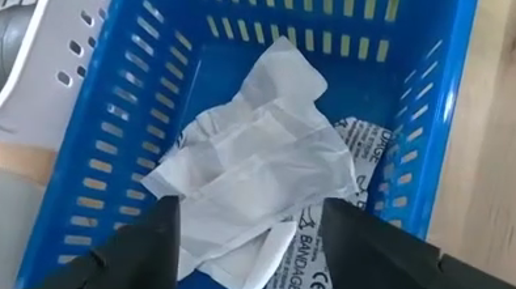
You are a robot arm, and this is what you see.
the blue slotted plastic basket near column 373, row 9 left or right of hand = Right.
fingers to the blue slotted plastic basket forward along the tool axis = 53 mm.
gripper-frame vertical shift to the blue slotted plastic basket = Up by 51 mm.
